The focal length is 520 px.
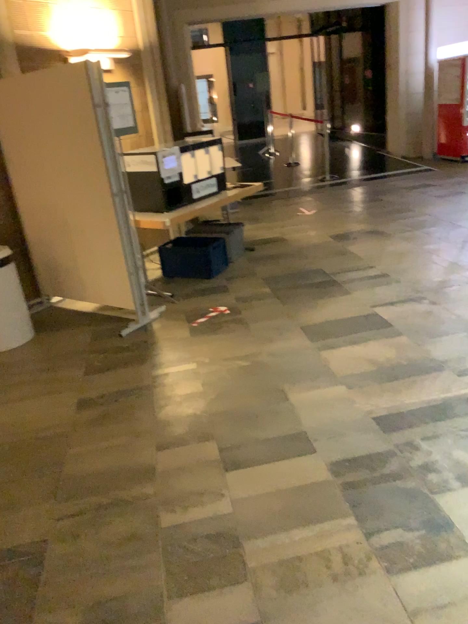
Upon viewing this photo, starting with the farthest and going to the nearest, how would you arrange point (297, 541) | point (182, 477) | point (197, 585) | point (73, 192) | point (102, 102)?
point (73, 192) > point (102, 102) > point (182, 477) > point (297, 541) > point (197, 585)

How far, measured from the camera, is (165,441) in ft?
8.68

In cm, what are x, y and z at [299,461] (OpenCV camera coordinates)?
(31, 72, 239)

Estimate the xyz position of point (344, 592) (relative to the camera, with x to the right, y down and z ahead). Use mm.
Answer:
(370, 958, 1729)

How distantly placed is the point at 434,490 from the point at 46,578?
5.10ft

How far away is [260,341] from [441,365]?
3.87 ft

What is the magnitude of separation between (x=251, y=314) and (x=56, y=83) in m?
2.20

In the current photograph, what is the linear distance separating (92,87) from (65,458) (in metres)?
2.44

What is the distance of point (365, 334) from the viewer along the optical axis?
138 inches

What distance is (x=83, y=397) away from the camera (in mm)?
3170

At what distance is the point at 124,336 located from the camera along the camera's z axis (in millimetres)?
3939

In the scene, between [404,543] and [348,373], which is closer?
[404,543]

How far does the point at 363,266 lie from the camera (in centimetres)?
482

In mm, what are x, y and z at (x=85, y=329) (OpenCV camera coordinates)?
(-1192, 193, 4184)

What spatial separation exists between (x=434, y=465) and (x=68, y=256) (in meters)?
3.30

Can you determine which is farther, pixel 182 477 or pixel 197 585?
pixel 182 477

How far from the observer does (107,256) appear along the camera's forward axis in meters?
4.08

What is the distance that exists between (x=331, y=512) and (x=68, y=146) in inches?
124

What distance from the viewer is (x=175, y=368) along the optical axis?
339 centimetres

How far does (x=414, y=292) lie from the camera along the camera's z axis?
13.4 ft

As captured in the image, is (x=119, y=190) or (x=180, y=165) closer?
(x=119, y=190)

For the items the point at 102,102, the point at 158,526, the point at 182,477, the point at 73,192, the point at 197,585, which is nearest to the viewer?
the point at 197,585

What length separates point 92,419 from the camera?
9.57ft
